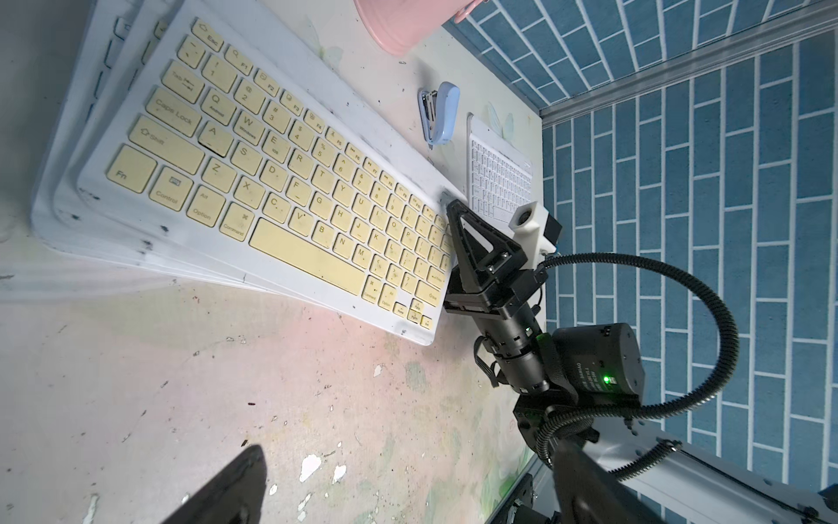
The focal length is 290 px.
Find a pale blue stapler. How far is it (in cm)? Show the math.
Location: (437, 102)
Opposite edges: (421, 117), (456, 112)
Apparent size = √((456 − 421)² + (117 − 112)²) = 35 px
Physical size ≈ 4.3 cm
Depth = focal length × physical size / apparent size = 290 × 4.3 / 35 = 35.6 cm
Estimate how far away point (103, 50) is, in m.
0.160
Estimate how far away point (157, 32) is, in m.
0.170
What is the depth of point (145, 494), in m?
0.175
